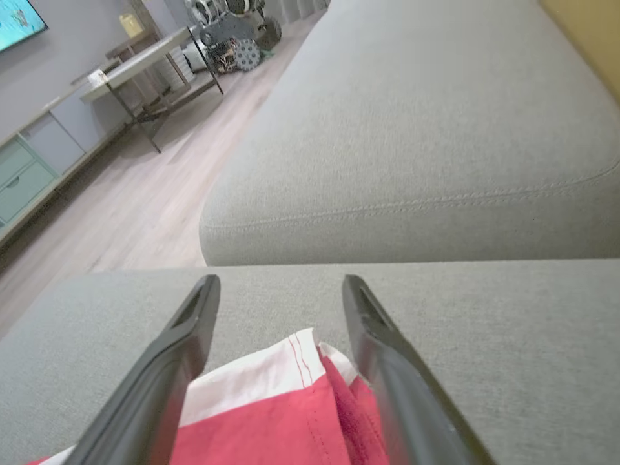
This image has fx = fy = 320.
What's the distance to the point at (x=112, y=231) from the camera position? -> 1.402 metres
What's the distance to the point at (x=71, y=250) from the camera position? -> 1.438 metres
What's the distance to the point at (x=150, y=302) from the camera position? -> 0.341 metres
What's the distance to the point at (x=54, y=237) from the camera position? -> 1.639 metres
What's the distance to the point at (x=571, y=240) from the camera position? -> 0.331 metres
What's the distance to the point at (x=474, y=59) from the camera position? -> 0.495 metres
